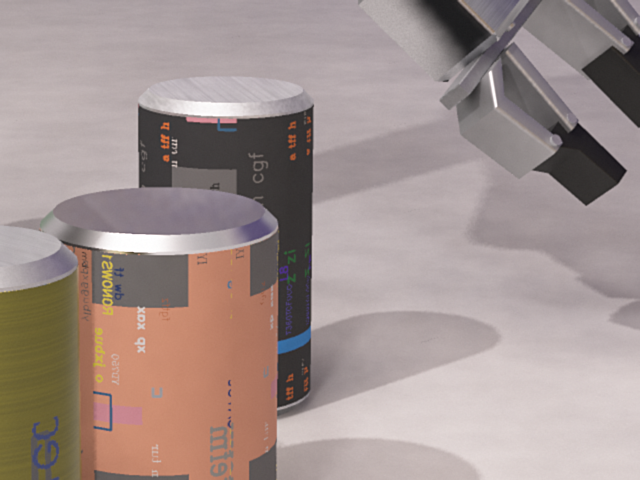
Between pixel (265,3) and pixel (575,227), the one closer to the camera is pixel (575,227).
Looking through the camera, pixel (275,320) is about 68.8cm away.
Along the camera's viewing axis, pixel (352,62) is 164.8cm out.
Pixel (165,394) lies at roughly 66.2cm from the camera.
Pixel (296,309) lies at roughly 83.0cm from the camera.
